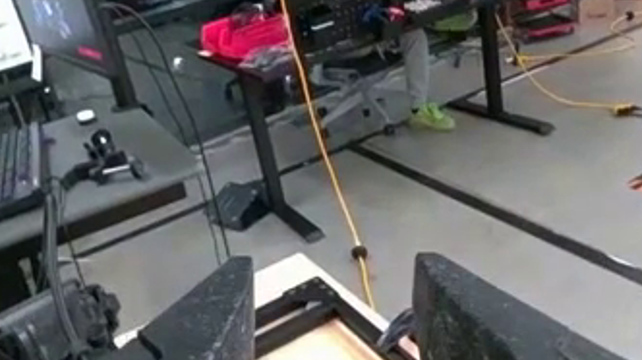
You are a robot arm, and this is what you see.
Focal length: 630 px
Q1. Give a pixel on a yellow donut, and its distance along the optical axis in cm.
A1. No yellow donut in view

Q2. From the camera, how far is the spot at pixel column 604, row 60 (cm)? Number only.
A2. 427

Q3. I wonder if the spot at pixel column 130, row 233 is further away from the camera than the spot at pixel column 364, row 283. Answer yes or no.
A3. Yes

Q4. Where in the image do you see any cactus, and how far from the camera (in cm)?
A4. Cactus not visible

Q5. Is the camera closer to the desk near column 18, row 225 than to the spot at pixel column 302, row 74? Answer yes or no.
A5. Yes

